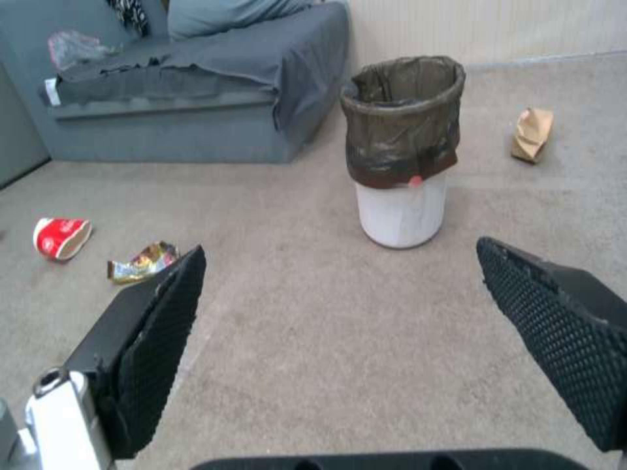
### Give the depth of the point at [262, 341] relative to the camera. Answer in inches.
24.7

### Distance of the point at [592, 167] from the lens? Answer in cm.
80.2

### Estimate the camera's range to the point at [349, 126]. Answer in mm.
669

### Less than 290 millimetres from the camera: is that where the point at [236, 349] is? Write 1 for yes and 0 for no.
0

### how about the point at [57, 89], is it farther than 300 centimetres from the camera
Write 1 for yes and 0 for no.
0

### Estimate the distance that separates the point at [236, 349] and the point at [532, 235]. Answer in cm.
63.6

